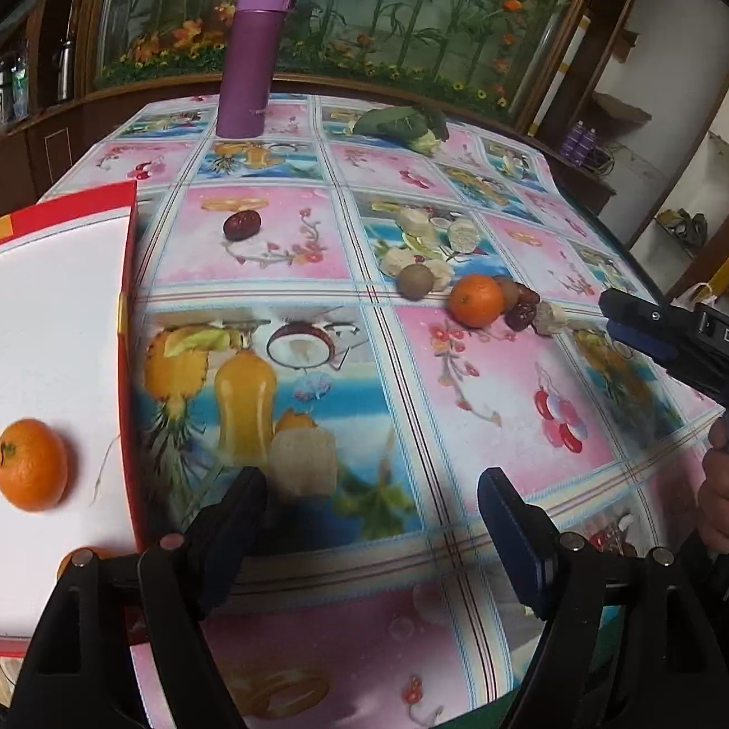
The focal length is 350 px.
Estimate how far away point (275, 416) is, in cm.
14.6
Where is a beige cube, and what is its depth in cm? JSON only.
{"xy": [301, 464], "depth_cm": 13.7}
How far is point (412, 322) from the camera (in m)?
0.20
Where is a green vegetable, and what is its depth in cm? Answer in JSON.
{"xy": [398, 127], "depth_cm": 39.2}
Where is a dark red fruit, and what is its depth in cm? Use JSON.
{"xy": [242, 224], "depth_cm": 20.0}
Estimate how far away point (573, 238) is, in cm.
39.7
